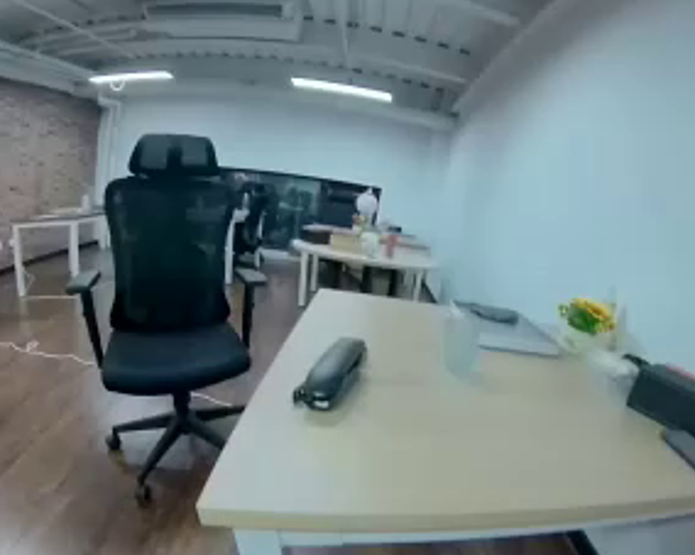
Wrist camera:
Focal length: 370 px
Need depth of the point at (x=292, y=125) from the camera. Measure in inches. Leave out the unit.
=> 213.3
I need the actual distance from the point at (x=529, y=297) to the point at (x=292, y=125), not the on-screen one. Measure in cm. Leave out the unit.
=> 450.1
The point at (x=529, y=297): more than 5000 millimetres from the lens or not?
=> Nope
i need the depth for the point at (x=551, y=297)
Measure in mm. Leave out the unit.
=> 1572
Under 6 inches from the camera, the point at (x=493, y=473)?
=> Nope
